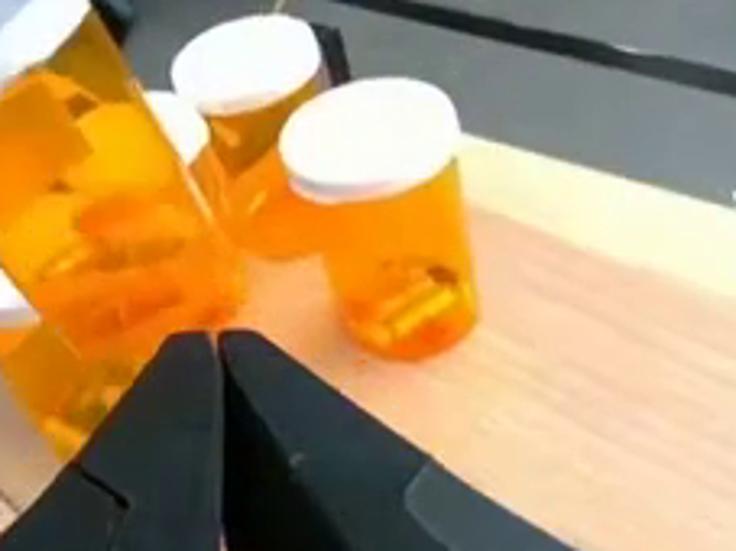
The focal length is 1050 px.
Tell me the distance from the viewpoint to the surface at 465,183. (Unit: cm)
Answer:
34.4 cm.
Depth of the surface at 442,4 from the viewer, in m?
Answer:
2.549 m.
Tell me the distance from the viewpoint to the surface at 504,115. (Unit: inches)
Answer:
84.9 in.
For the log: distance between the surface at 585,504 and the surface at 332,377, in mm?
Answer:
74 mm.
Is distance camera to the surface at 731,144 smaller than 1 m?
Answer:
Nope.
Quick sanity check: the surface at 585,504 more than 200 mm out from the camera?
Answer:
Yep.
